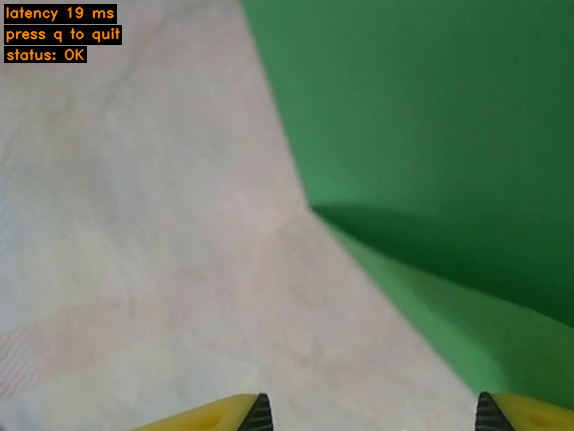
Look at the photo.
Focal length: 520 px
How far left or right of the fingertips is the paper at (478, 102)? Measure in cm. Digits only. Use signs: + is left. -2.1
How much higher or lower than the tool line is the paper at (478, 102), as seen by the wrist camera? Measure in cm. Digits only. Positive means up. 4.8
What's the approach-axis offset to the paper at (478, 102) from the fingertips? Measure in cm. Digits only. 3.7
